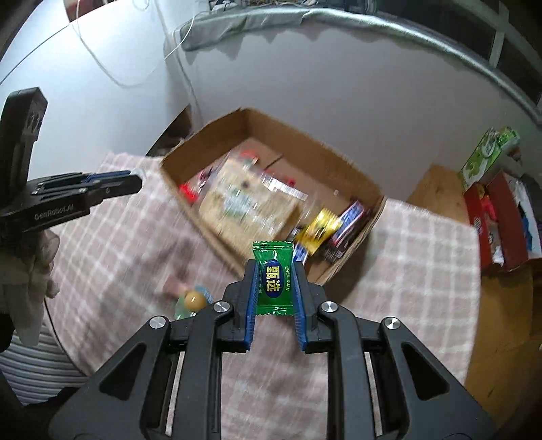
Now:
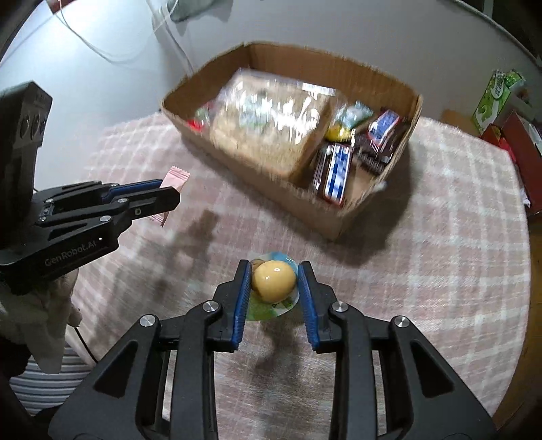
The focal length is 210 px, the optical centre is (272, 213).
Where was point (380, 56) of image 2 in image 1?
[376, 111]
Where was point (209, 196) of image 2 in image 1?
[196, 258]
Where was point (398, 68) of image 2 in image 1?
[392, 124]
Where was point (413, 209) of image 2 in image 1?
[357, 292]
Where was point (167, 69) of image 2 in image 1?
[171, 97]
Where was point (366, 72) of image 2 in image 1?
[343, 163]
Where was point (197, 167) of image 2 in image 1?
[188, 228]
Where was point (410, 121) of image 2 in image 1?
[374, 213]
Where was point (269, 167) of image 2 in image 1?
[243, 252]
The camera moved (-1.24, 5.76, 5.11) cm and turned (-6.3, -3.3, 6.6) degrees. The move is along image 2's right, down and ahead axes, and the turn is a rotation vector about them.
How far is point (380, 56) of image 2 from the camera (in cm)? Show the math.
In image 1: (376, 111)
Lens distortion: too large to triangulate
Depth: about 42.5 cm
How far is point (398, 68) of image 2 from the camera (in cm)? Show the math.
In image 1: (392, 124)
Lens distortion: too large to triangulate
Depth: about 43.8 cm
